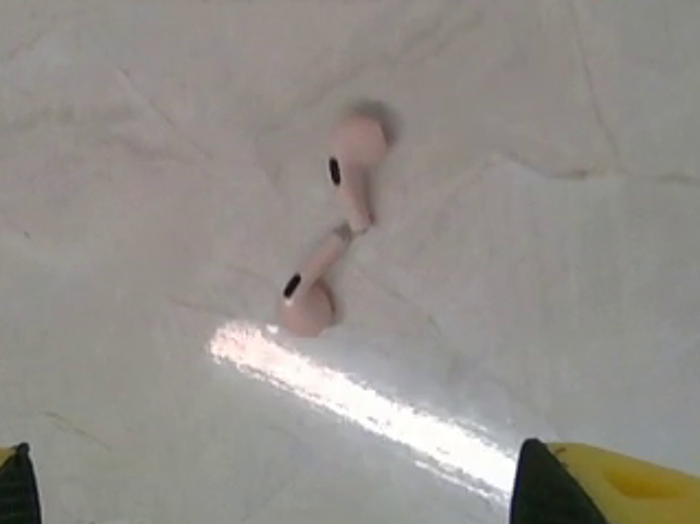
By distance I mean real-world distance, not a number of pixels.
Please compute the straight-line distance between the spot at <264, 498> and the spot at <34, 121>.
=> 15.5 centimeters
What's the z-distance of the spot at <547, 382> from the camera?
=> 23.5 centimeters
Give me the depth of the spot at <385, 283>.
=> 25.1 centimeters
